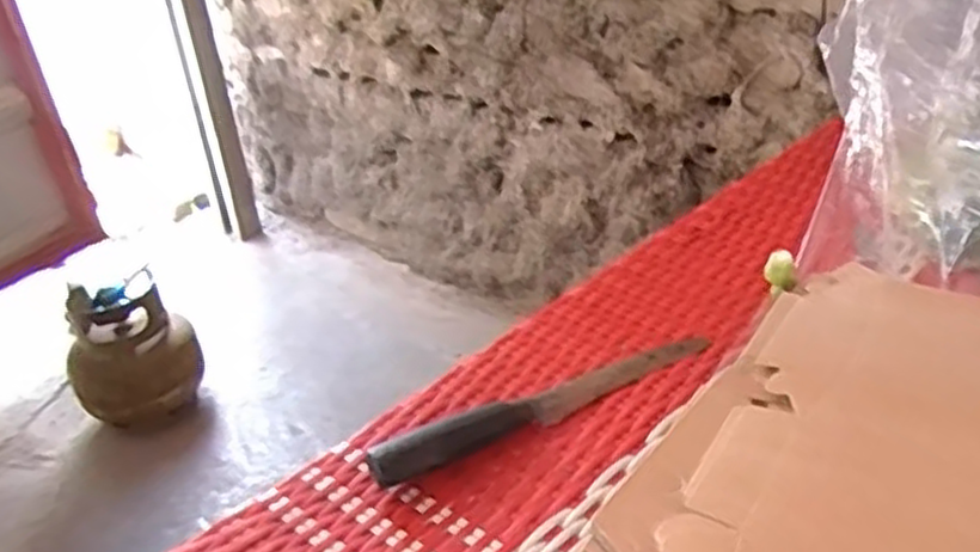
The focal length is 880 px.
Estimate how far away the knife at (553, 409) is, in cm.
56.3
